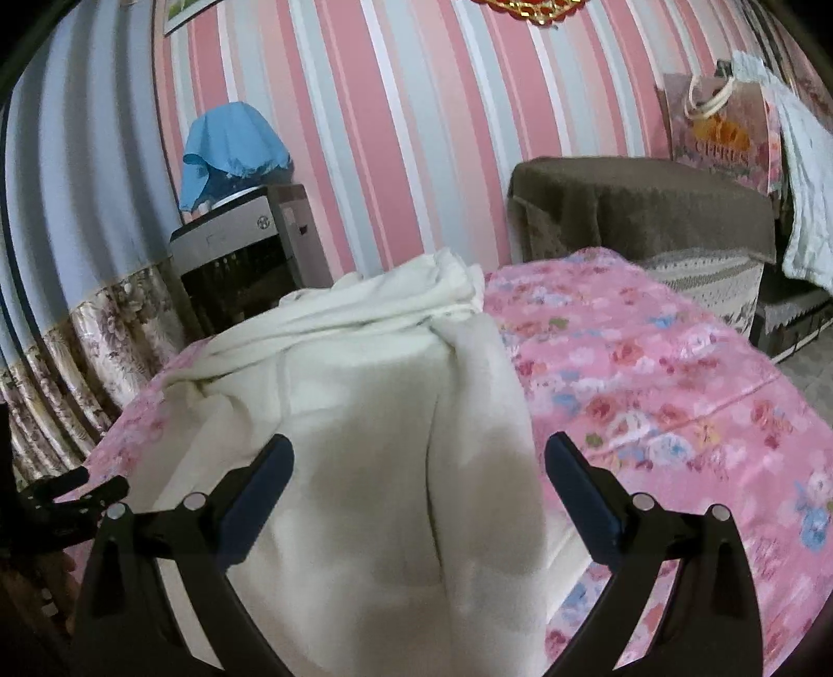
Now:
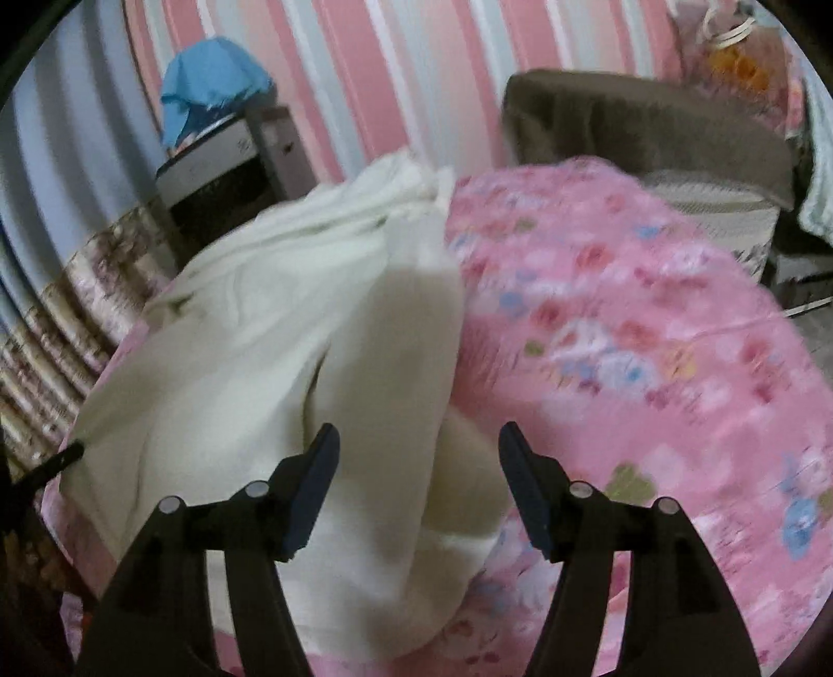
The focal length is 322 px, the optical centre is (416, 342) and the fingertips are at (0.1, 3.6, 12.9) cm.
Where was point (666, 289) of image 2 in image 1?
[687, 373]
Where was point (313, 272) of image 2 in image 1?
[364, 368]
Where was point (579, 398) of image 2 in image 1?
[638, 475]
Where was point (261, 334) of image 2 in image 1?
[316, 427]
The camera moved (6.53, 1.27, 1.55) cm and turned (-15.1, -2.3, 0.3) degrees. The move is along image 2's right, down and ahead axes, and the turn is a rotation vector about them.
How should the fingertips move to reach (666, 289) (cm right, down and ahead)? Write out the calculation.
In image 1: (687, 373)
Lens distortion: too large to triangulate
Depth: about 19.4 cm
Right of the camera: about 19.7 cm
Down from the camera: about -4.2 cm
From the fingertips = (right, down, depth) - fingertips = (19.7, -4.2, 19.4) - (0.1, 3.6, 12.9) = (19.6, -7.8, 6.5) cm
Between the fingers? no
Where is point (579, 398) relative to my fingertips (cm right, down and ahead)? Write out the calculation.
In image 1: (638, 475)
Lens distortion: too large to triangulate
Depth: about 15.9 cm
Right of the camera: about 9.0 cm
Down from the camera: about 3.1 cm
From the fingertips = (right, down, depth) - fingertips = (9.0, 3.1, 15.9) - (0.1, 3.6, 12.9) = (8.9, -0.5, 3.0) cm
Between the fingers? no
